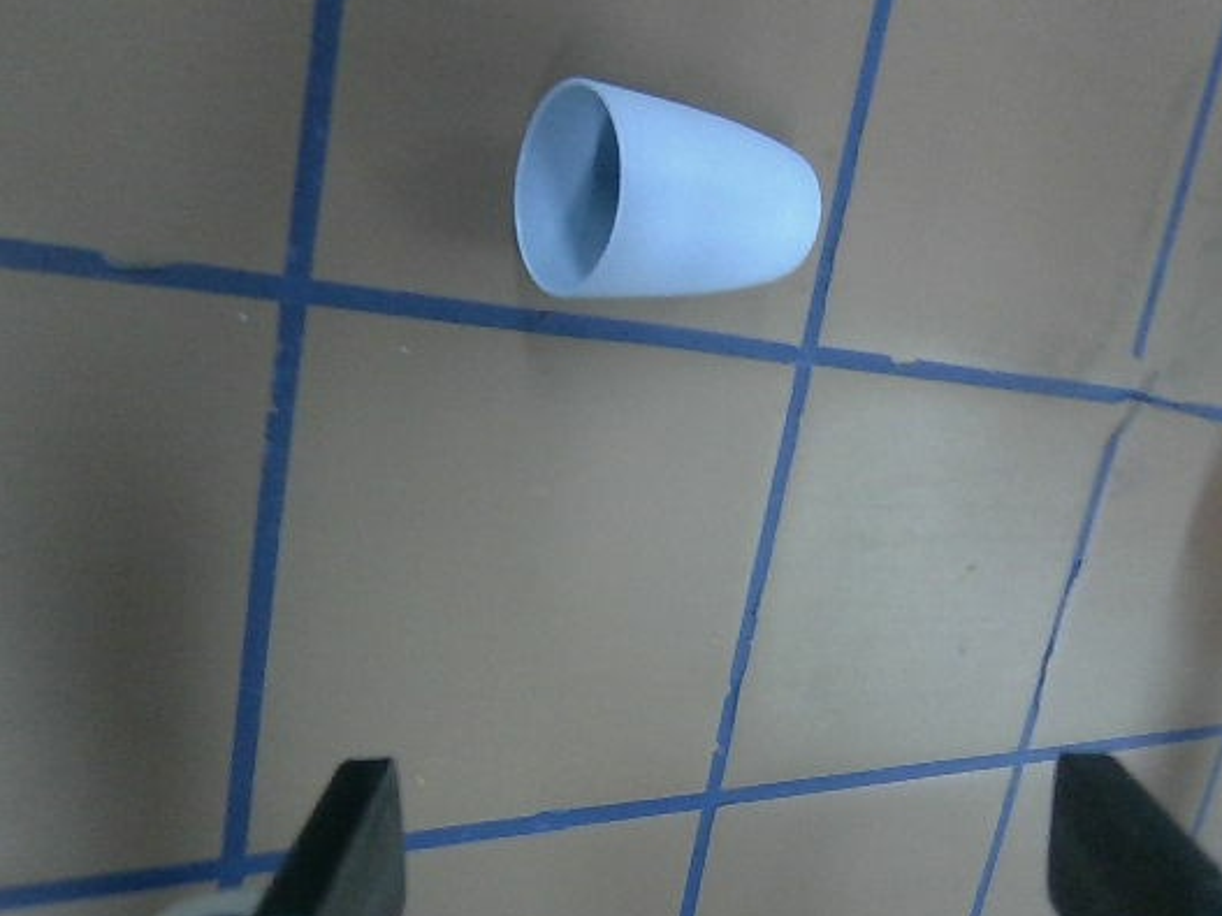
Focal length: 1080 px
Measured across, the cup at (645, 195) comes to 7 cm.
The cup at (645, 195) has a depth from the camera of 38 cm.
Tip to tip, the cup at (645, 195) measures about 12 cm.
